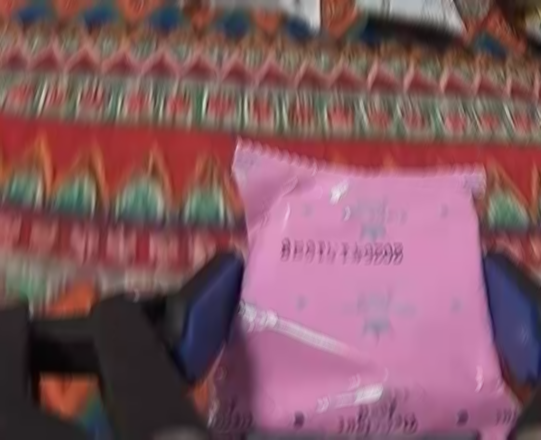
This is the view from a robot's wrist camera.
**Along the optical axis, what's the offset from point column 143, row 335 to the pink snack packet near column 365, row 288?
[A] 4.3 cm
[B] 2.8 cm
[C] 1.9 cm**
A

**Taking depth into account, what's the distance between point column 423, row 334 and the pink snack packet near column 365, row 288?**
1.7 cm

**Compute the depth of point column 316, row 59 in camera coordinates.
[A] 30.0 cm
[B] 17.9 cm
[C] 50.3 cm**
A

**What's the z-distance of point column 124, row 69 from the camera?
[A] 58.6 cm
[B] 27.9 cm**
B

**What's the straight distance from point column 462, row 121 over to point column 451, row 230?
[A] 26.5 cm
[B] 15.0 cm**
B

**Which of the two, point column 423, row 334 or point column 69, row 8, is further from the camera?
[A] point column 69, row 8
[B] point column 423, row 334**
A

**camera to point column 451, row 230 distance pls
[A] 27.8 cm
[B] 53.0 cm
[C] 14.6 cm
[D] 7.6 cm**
C

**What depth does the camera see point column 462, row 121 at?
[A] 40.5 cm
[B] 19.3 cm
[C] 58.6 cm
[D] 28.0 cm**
D

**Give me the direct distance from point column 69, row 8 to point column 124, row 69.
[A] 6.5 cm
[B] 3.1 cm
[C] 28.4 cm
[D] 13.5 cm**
A

